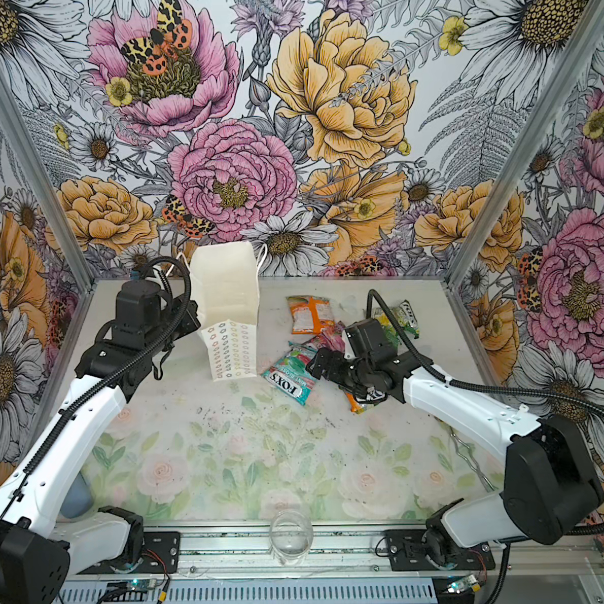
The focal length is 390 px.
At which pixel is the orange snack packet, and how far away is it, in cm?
(310, 314), 110.8 cm
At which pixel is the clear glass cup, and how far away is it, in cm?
(291, 529), 78.6 cm
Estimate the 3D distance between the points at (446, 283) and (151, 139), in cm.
99.3
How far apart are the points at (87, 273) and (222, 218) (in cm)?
48.9
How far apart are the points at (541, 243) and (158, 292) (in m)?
0.891
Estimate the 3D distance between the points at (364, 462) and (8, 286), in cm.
90.7
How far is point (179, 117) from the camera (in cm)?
89.2
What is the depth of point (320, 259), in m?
1.220
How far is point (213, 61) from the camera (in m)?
0.807
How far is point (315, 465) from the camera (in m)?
0.867
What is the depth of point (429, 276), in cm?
128.8
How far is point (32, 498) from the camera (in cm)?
40.7
